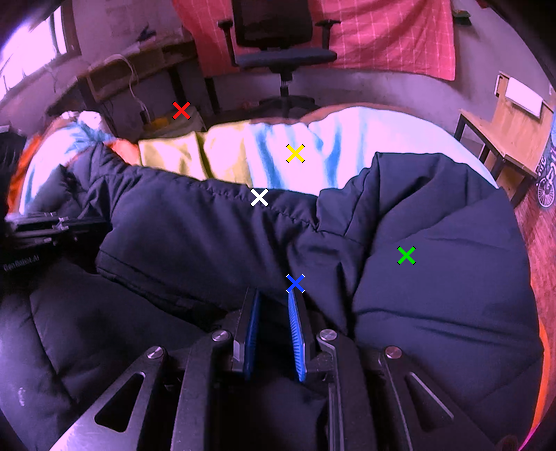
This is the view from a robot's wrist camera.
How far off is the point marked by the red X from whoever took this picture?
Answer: 0.783 meters
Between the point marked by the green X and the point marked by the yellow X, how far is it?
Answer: 0.144 meters
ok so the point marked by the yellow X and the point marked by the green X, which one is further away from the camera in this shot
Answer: the point marked by the yellow X
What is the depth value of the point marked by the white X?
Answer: 0.134 meters
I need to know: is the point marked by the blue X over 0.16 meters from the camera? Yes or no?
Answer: no
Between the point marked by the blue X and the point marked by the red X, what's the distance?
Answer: 1.014 meters
